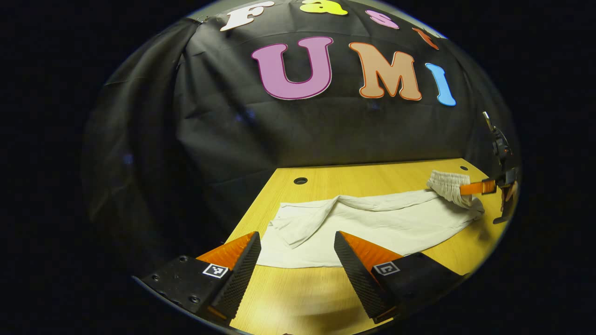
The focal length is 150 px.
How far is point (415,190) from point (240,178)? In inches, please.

28.6

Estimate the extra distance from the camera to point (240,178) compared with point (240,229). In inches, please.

13.3

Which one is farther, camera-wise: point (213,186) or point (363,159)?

point (213,186)

